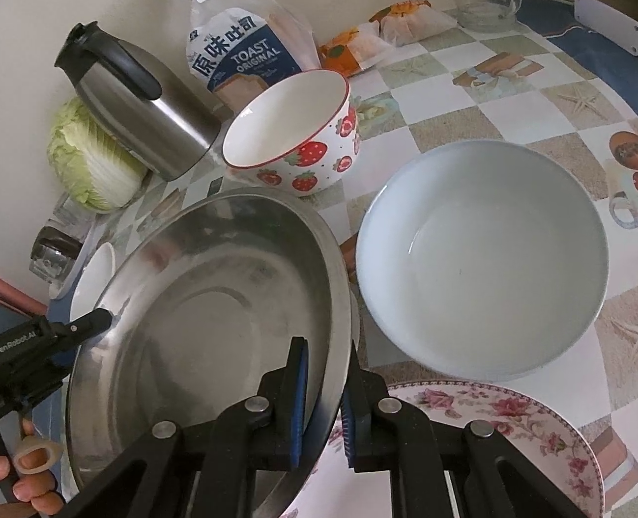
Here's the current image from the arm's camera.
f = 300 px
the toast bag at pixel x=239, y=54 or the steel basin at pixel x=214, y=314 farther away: the toast bag
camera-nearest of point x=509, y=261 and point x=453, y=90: point x=509, y=261
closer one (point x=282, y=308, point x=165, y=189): point x=282, y=308
